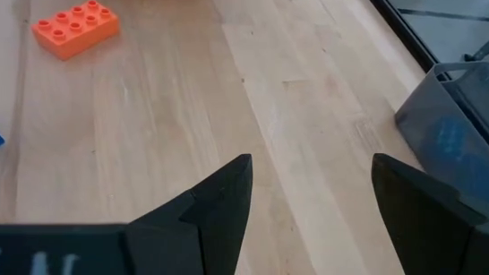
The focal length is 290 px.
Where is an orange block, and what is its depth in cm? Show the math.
Location: (70, 32)
Edges: (67, 11), (86, 47)
Apparent size = sqrt((86 - 67)^2 + (47 - 11)^2) = 41 px
Actual size: about 3.9 cm
Distance from the camera = focal length * actual size / apparent size = 290 * 3.9 / 41 = 27.6 cm
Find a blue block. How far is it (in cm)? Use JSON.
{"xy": [0, 141], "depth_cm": 20.5}
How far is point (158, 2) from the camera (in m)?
0.346
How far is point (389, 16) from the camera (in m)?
0.497
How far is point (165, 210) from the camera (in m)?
0.065
